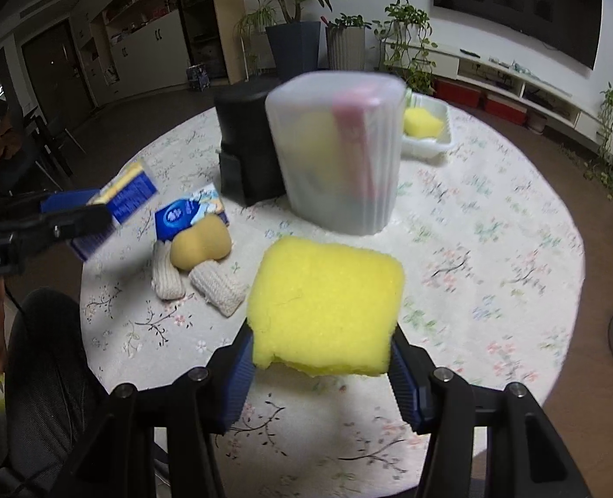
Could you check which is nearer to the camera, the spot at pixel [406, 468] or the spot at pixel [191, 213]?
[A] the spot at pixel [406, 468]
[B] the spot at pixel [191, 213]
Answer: A
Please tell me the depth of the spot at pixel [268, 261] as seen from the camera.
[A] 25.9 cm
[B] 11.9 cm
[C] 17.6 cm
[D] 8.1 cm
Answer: B
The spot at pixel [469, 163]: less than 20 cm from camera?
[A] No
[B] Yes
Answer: A
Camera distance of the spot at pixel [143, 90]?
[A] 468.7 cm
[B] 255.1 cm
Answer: B
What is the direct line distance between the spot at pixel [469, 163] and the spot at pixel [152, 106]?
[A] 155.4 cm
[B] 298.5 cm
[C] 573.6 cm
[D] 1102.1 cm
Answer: B
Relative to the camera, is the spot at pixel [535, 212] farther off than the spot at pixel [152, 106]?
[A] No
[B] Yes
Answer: A
